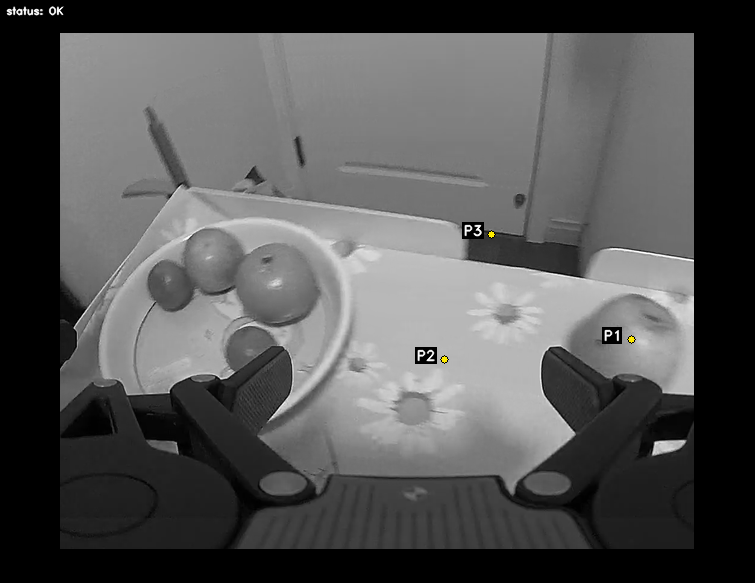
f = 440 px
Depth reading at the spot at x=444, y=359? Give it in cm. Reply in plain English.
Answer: About 31.6 cm from the camera.
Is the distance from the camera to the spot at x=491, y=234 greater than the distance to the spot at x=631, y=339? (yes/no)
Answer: yes
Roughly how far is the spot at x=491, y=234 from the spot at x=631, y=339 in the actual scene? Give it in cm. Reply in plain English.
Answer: About 128.0 cm, straight-line.
